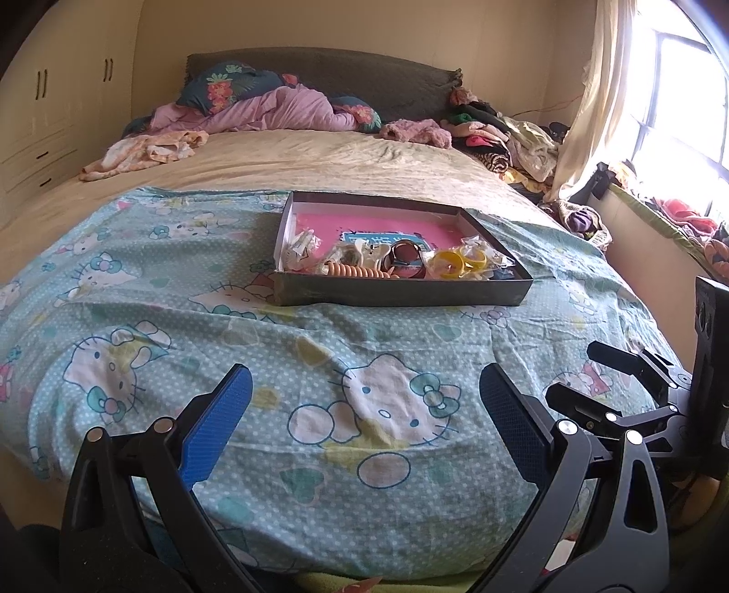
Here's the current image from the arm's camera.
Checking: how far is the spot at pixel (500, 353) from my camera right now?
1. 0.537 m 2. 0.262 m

2

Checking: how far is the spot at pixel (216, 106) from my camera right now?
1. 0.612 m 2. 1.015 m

2

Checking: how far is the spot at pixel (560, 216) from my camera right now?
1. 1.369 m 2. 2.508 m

1

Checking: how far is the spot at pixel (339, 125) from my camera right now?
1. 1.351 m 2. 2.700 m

1

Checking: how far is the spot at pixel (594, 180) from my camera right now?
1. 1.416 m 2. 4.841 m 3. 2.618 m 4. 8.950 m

1

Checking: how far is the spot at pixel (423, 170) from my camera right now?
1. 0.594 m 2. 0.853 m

2

